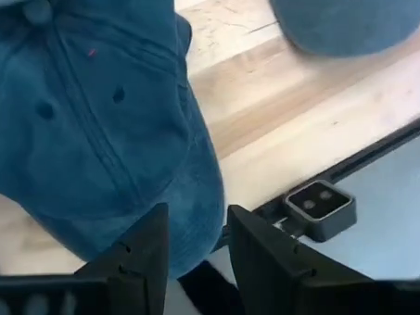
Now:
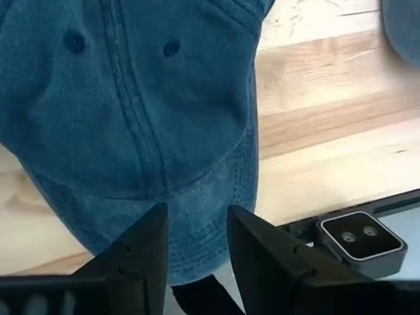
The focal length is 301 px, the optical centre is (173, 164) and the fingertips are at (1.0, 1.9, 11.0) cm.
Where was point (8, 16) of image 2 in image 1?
out of view
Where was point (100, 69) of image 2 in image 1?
[69, 124]
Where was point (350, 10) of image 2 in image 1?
[254, 27]
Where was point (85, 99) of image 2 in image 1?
[63, 149]
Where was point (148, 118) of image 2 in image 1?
[115, 152]
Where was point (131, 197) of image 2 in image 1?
[115, 215]
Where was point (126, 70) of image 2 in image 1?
[90, 120]
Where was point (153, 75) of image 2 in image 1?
[109, 119]
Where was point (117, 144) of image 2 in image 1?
[94, 177]
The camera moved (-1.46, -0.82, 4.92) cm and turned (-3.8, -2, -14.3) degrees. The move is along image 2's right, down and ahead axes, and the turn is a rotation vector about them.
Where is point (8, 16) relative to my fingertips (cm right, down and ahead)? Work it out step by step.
In image 1: out of view, so can't triangulate
Estimated depth ~ 14.5 cm
Right of the camera = (x - centre x) * depth / focal length = (8 - 173) * 14.5 / 301 = -7.9 cm
Down from the camera = (y - centre y) * depth / focal length = (16 - 164) * 14.5 / 301 = -7.1 cm
Offset = (right, down, depth) - fingertips = (-7.9, -7.1, 14.5) - (1.0, 1.9, 11.0) = (-8.9, -9.0, 3.5) cm
Between the fingers? no
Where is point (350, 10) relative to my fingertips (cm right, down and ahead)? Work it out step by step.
In image 1: (254, 27)
Lens distortion: small
Corrected for the turn = (254, 27) rotated by (3.8, 2, 14.3) degrees = (303, 27)
Shift in x = 303 - 350 = -47 px
Pixels from centre = 303 - 173 = 130 px
Depth = (focal length * move right - pixels from centre * move ahead) / shift = (301 * (-1.46) - 130 * 4.92) / (-47) = (-439.46 - 639.6) / (-47) = -1079.06 / (-47) = 23.0 cm
Right of the camera ~ 13.7 cm
Down from the camera ~ -11.9 cm
Offset = (right, down, depth) - fingertips = (13.7, -11.9, 23.0) - (1.0, 1.9, 11.0) = (12.7, -13.8, 12.0) cm
Between the fingers? no
